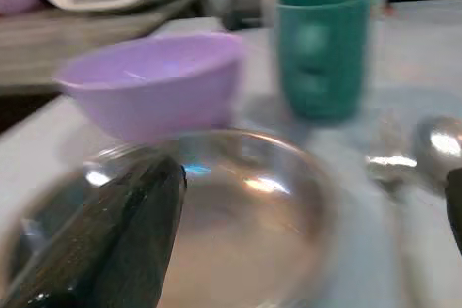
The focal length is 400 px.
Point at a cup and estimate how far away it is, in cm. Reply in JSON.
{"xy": [321, 51], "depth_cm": 28.8}
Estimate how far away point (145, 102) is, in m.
0.252
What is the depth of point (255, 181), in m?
0.247
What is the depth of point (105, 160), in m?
0.240
